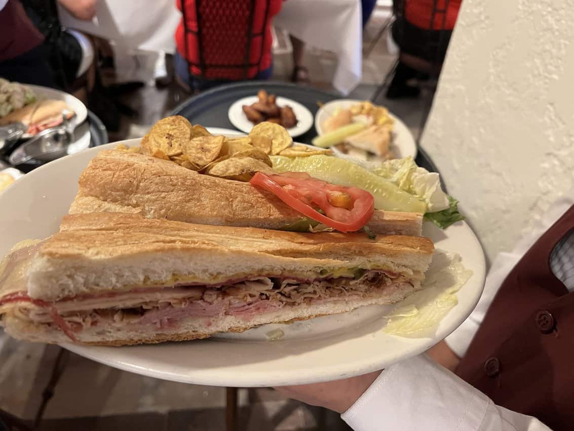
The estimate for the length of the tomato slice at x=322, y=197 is 66 millimeters.
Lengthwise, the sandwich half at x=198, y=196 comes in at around 182 millimeters.
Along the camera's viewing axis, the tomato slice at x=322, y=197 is 280 millimeters out.
